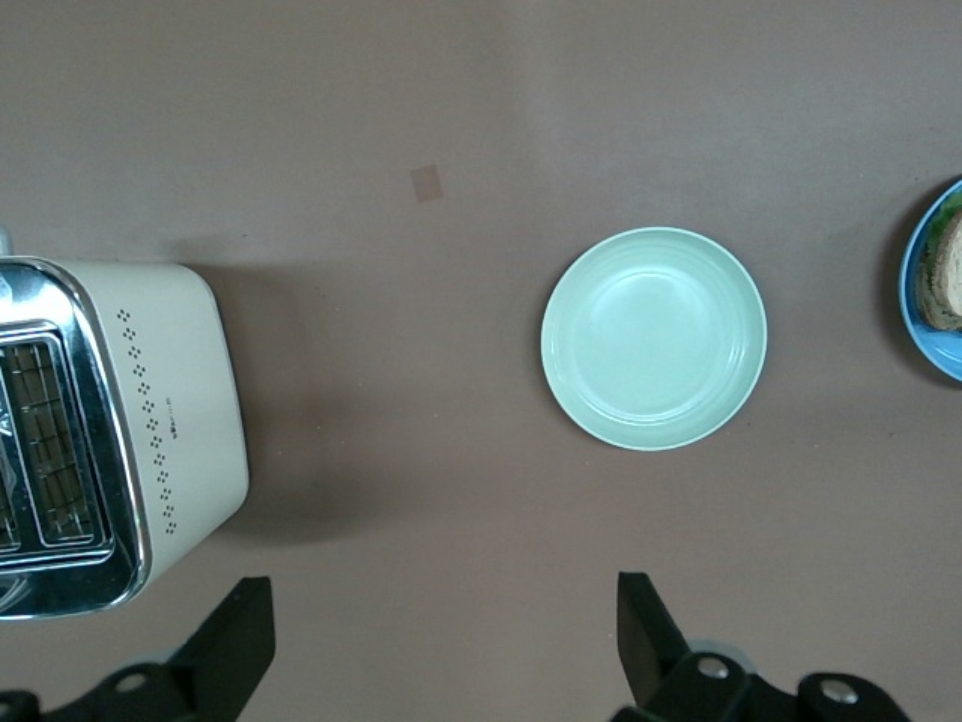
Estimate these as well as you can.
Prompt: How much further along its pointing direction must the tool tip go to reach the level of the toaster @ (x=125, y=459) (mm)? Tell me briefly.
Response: Close to 224 mm.

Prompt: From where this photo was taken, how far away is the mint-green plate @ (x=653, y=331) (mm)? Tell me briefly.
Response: It's roughly 532 mm from the lens.

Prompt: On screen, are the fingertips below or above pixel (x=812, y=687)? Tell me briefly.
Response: The fingertips appear above pixel (x=812, y=687) in the picture.

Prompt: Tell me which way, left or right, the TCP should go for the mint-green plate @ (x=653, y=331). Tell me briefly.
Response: Right.

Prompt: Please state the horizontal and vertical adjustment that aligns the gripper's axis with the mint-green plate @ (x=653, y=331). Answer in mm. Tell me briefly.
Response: Move 163 mm right and 62 mm up.

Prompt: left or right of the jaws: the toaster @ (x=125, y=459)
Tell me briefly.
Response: Left for the toaster @ (x=125, y=459).

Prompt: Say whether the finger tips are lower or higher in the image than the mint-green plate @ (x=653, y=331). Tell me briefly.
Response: The finger tips are lower in the image.

